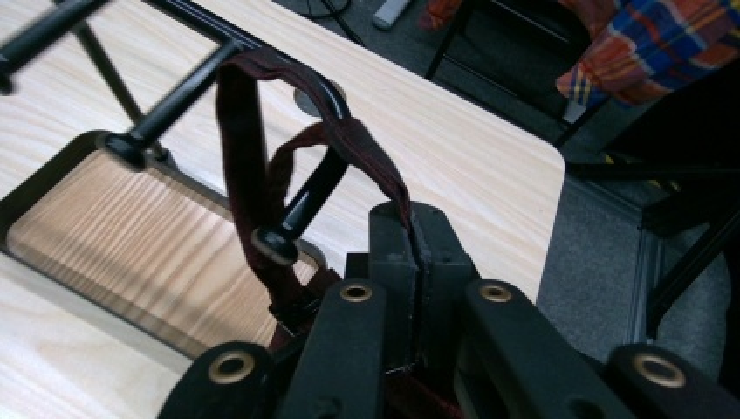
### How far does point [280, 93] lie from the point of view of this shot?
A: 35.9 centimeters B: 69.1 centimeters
A

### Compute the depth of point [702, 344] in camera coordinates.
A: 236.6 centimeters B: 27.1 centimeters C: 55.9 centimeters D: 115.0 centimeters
D

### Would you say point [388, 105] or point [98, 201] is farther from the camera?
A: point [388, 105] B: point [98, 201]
A

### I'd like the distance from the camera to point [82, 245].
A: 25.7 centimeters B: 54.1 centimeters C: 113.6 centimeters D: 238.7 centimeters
A

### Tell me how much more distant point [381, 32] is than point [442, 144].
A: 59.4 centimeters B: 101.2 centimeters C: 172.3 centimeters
B

